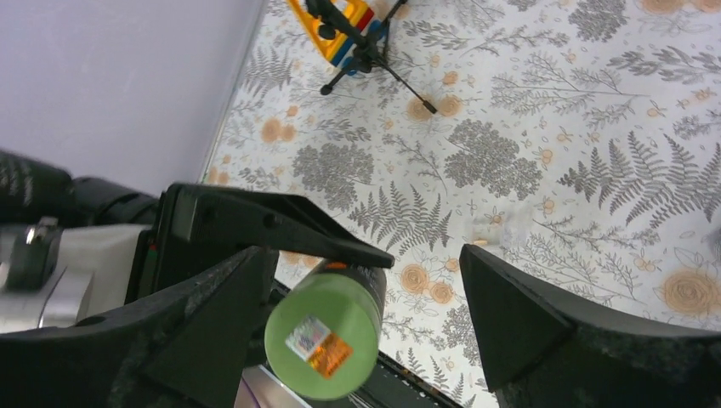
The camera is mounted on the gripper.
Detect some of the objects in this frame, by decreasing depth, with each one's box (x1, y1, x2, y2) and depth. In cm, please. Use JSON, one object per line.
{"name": "black tripod", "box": [305, 0, 437, 114], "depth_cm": 49.7}
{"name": "clear plastic bag", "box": [471, 209, 534, 258], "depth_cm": 44.6}

